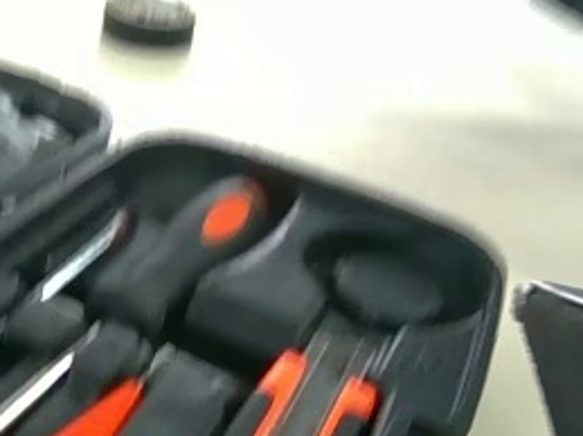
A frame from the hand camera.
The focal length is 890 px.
Question: Give the depth of pixel (x=561, y=111) relative to the camera. Measure in m.
Answer: Approximately 0.496 m

Question: Pixel (x=316, y=10) and pixel (x=52, y=149): which of them is farther from the lens?
Answer: Pixel (x=316, y=10)

Question: Which of pixel (x=73, y=34) and pixel (x=183, y=356) is at the front, depth-wise?
Answer: Pixel (x=183, y=356)

Question: Would you say pixel (x=404, y=120) or pixel (x=534, y=75) is farther from the camera?
Answer: Pixel (x=534, y=75)

Question: Give the 3D distance separating pixel (x=183, y=356) and pixel (x=316, y=10). Measure in m.
Answer: Approximately 0.367 m

Question: Can you estimate how far pixel (x=73, y=34) is from pixel (x=534, y=75), in m?
Answer: Approximately 0.262 m

